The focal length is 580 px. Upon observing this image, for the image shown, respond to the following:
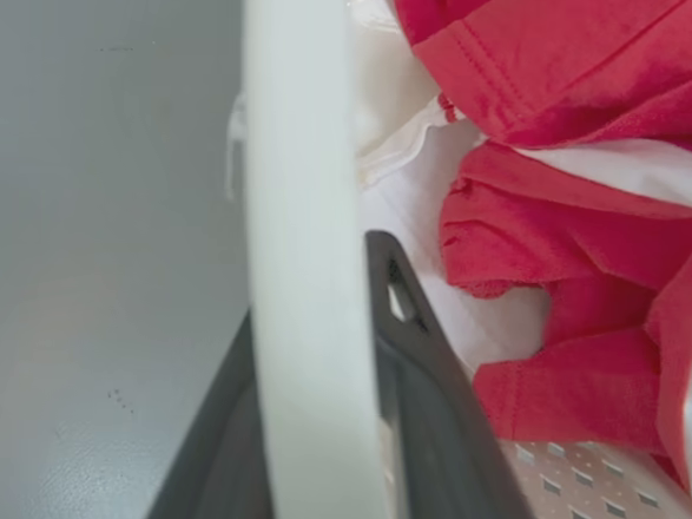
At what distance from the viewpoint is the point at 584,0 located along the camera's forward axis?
0.462 feet

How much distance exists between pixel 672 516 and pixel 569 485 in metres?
0.03

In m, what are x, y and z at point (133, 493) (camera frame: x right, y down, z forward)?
(-0.077, 0.085, 0.211)

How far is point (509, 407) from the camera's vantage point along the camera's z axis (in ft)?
0.60

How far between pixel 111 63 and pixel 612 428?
0.631ft

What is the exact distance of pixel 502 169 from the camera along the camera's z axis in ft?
0.54

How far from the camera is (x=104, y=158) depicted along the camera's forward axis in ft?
0.61

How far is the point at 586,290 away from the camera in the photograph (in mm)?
177

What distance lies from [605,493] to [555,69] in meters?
0.13

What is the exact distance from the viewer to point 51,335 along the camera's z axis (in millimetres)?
193

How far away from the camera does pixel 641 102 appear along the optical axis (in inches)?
5.77

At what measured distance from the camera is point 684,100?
5.66 inches

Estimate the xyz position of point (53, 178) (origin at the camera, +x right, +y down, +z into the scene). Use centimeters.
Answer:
(-9.6, -2.7, 18.4)

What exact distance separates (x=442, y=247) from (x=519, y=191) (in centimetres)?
3.0

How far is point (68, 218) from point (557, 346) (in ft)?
0.53

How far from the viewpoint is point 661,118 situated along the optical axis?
148mm

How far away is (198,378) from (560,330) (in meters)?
0.12

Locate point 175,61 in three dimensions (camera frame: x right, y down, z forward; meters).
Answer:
(-0.058, -0.067, 0.189)
